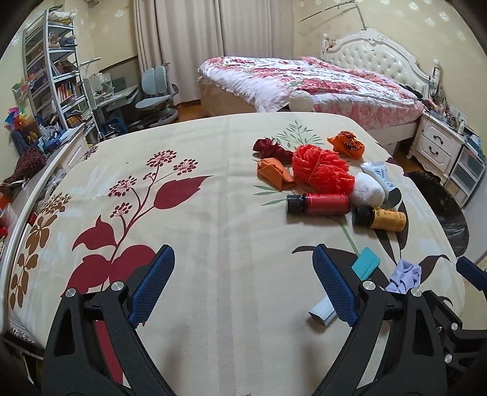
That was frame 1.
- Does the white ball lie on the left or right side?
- right
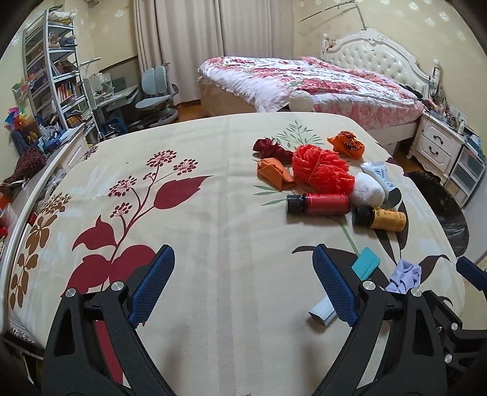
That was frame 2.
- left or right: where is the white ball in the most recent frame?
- right
